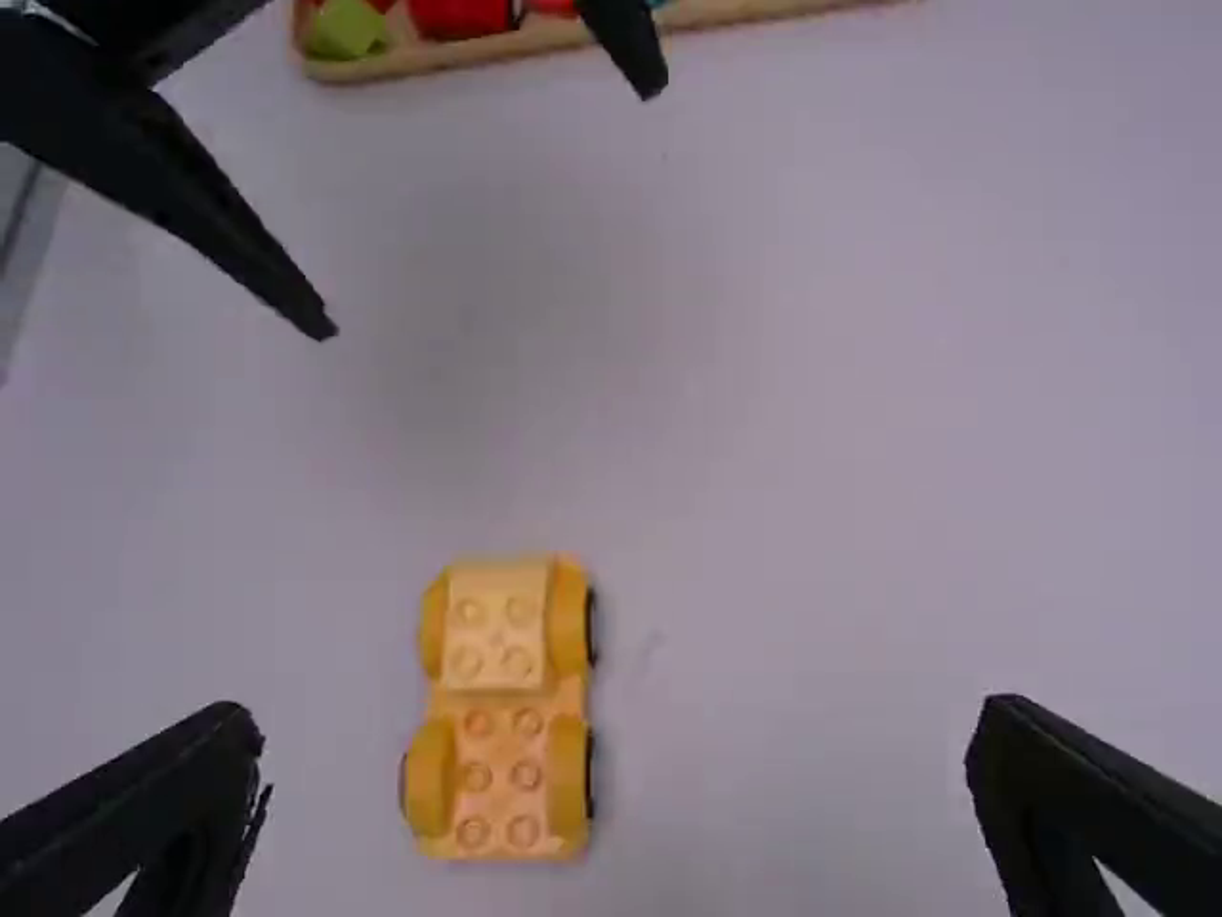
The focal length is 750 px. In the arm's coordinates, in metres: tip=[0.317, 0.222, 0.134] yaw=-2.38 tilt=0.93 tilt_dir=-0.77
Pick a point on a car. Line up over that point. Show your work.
Car: at (501, 709)
Going straight down, the gripper lands at: (650, 809)
Gap right in the image ≈ -0.046 m
Gap up in the image ≈ 0.029 m
Image right, in the arm's axes = (cos(yaw), sin(yaw)) = (cos(-2.38), sin(-2.38)) = (-0.724, -0.690)
Image up, in the arm's axes = (-sin(yaw), cos(yaw)) = (0.690, -0.724)
Move = gap right × image right + gap up × image up = -0.046 × (-0.724, -0.690) + 0.029 × (0.690, -0.724) = (0.053, 0.011) m
New position = tip + move = (0.317, 0.222) + (0.053, 0.011) = (0.370, 0.233) m
Length of the move = √(0.053² + 0.011²) = 0.054 m
Lined up already (within 0.02 m)? 0.054 ≥ 0.02, so no
